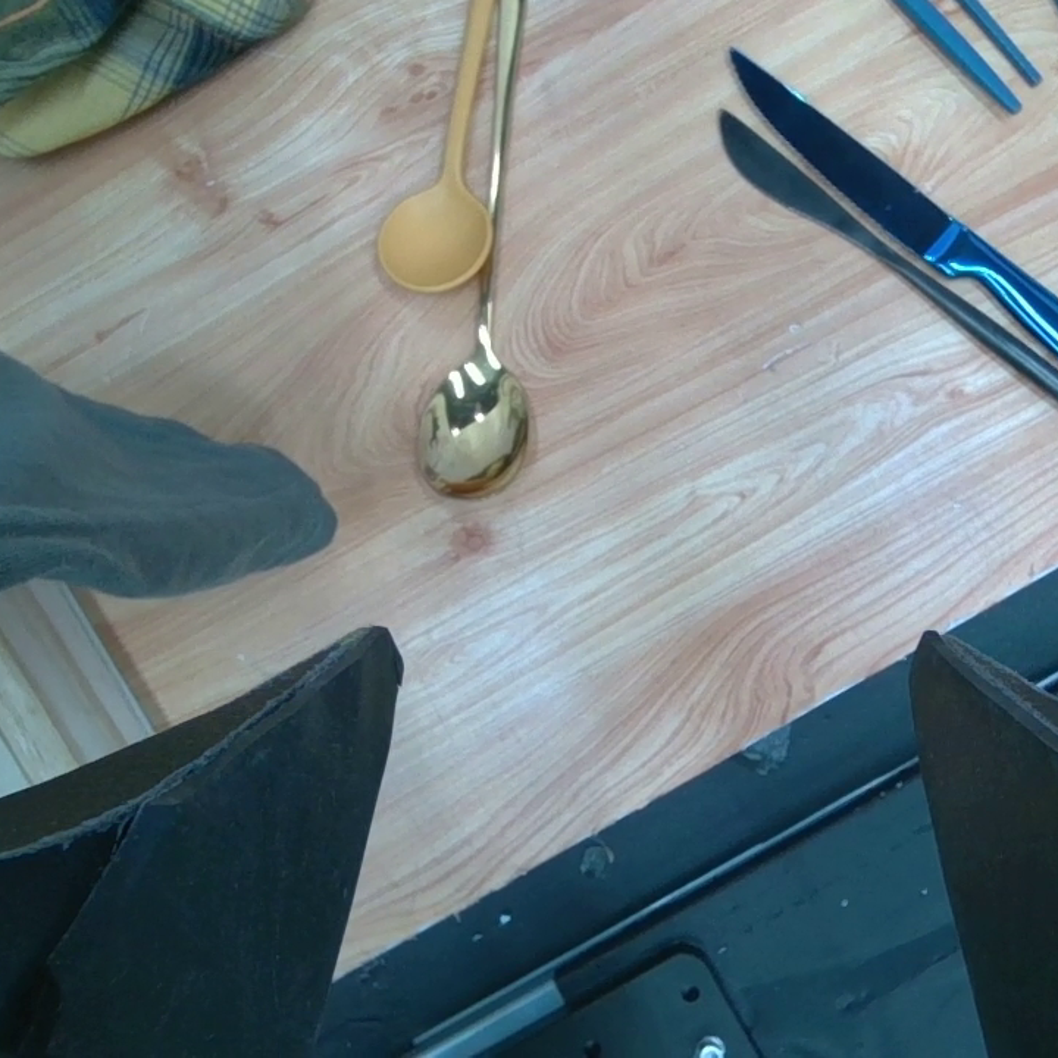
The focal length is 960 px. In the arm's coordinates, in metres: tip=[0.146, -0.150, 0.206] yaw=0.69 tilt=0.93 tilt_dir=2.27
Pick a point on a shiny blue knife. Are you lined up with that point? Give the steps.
Shiny blue knife: at (851, 166)
Spot straight below the gripper: (662, 619)
Error right in the picture ~ 0.069 m
Error up in the picture ~ 0.166 m
Picture right, in the arm's axes = (cos(yaw), sin(yaw)) = (cos(0.69), sin(0.69)) = (0.771, 0.637)
Picture up, in the arm's axes = (-sin(yaw), cos(yaw)) = (-0.637, 0.771)
Move = error right * picture right + error up * picture up = 0.069 * (0.771, 0.637) + 0.166 * (-0.637, 0.771) = (-0.053, 0.172) m
Goal = tip + move = (0.146, -0.150) + (-0.053, 0.172) = (0.093, 0.022) m
Distance to move = sqrt((-0.053)**2 + 0.172**2) = 0.180 m
Lined up (within 0.02 m)? 0.180 >= 0.02, so no
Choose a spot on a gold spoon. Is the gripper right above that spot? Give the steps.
Gold spoon: at (472, 416)
Spot straight below the gripper: (662, 619)
Error right in the picture ~ -0.065 m
Error up in the picture ~ 0.069 m
Picture right, in the arm's axes = (cos(yaw), sin(yaw)) = (cos(0.69), sin(0.69)) = (0.771, 0.637)
Picture up, in the arm's axes = (-sin(yaw), cos(yaw)) = (-0.637, 0.771)
Move = error right * picture right + error up * picture up = -0.065 * (0.771, 0.637) + 0.069 * (-0.637, 0.771) = (-0.094, 0.012) m
Goal = tip + move = (0.146, -0.150) + (-0.094, 0.012) = (0.052, -0.138) m
Distance to move = sqrt((-0.094)**2 + 0.012**2) = 0.095 m
Lined up (within 0.02 m)? 0.095 >= 0.02, so no
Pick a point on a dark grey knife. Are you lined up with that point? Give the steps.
Dark grey knife: at (772, 174)
Spot straight below the gripper: (662, 619)
Error right in the picture ~ 0.040 m
Error up in the picture ~ 0.164 m
Picture right, in the arm's axes = (cos(yaw), sin(yaw)) = (cos(0.69), sin(0.69)) = (0.771, 0.637)
Picture up, in the arm's axes = (-sin(yaw), cos(yaw)) = (-0.637, 0.771)
Move = error right * picture right + error up * picture up = 0.040 * (0.771, 0.637) + 0.164 * (-0.637, 0.771) = (-0.074, 0.152) m
Goal = tip + move = (0.146, -0.150) + (-0.074, 0.152) = (0.072, 0.002) m
Distance to move = sqrt((-0.074)**2 + 0.152**2) = 0.169 m
Lined up (within 0.02 m)? 0.169 >= 0.02, so no
